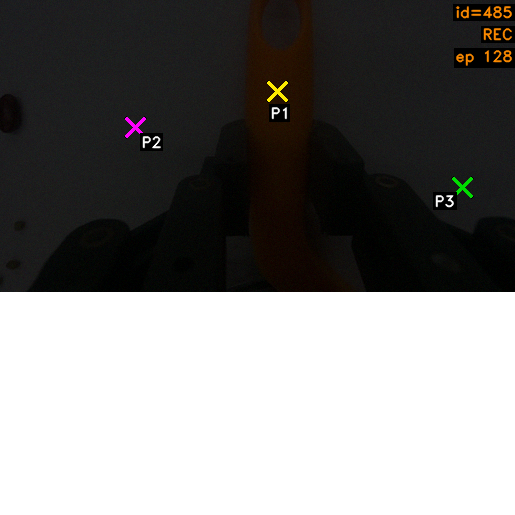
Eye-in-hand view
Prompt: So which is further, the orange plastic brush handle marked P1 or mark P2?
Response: mark P2

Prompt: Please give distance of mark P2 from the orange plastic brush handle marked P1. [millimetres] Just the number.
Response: 64

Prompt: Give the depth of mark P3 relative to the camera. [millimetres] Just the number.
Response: 103

